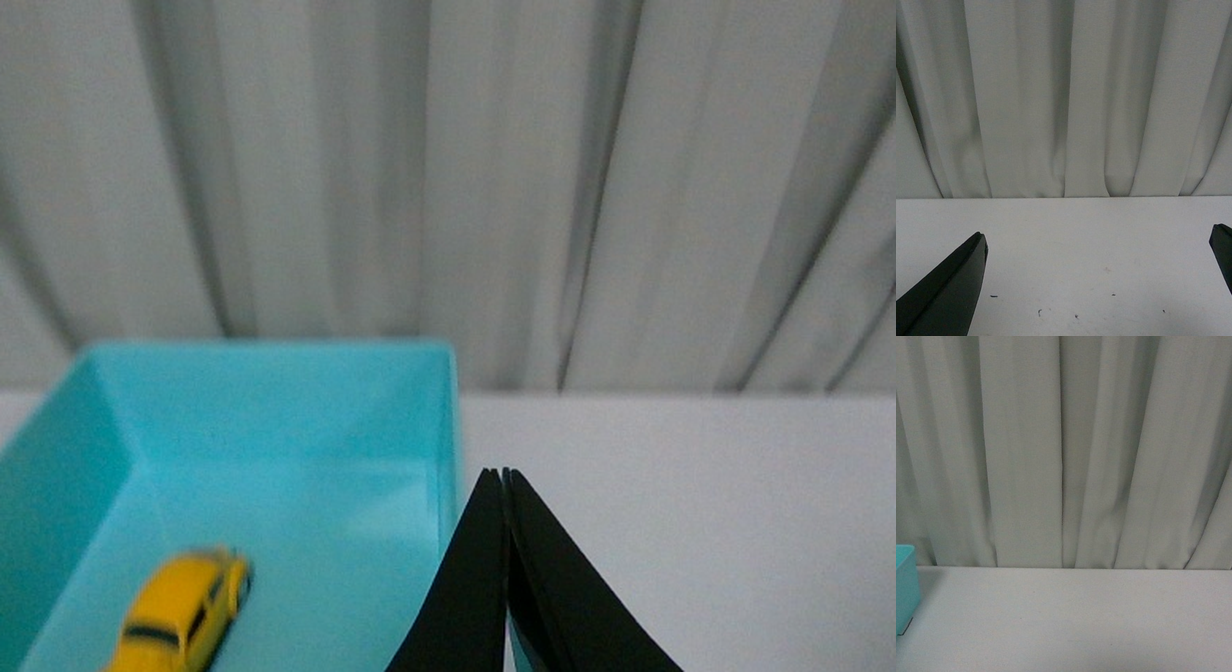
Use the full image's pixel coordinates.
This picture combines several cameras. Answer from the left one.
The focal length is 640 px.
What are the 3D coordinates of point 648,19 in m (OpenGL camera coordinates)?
(0.115, 0.182, -0.367)

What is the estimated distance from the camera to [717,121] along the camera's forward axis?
403mm

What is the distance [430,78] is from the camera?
1.255 ft

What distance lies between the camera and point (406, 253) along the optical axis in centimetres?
46.9

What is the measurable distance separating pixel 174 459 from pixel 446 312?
23.0 cm

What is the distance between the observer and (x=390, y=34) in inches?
14.99

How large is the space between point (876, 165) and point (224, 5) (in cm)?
42.4

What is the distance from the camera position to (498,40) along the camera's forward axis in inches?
14.62

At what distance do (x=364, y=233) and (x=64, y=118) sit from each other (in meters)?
0.21

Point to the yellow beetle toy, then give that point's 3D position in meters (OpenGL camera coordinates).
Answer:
(171, 633), at (-0.136, -0.146, -0.305)

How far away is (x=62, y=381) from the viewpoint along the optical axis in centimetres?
37.9

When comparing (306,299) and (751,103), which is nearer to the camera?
(751,103)

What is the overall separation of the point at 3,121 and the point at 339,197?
22.8 centimetres

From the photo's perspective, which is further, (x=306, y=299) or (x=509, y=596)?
(x=306, y=299)

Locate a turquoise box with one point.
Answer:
(287, 400)

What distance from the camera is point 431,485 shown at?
17.71 inches

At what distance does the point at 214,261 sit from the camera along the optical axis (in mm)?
472

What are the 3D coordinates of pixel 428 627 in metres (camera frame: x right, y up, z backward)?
(-0.002, -0.031, -0.066)

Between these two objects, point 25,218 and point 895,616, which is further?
point 25,218
